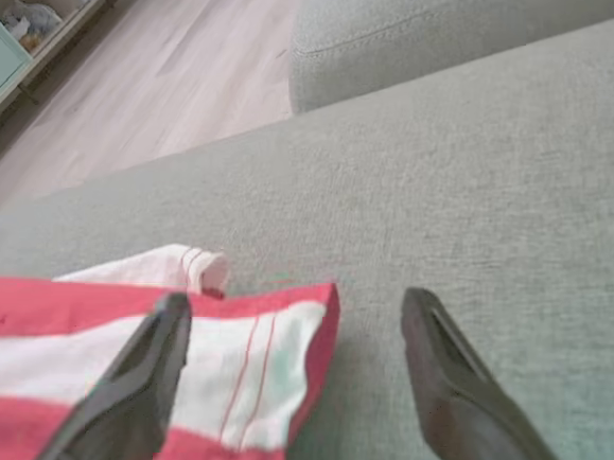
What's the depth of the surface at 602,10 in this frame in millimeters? approximately 366 millimetres
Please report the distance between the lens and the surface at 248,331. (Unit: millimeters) approximately 142 millimetres
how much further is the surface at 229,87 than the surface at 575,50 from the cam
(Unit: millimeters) approximately 1163 millimetres
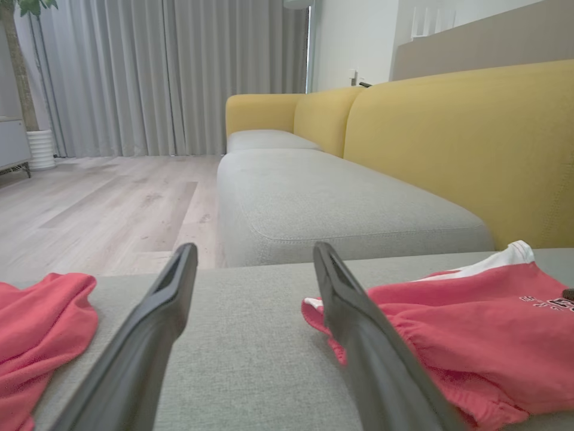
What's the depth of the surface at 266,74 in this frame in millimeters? approximately 3368 millimetres
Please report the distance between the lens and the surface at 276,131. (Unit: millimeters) approximately 2471 millimetres
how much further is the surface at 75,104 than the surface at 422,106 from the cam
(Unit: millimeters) approximately 2008 millimetres
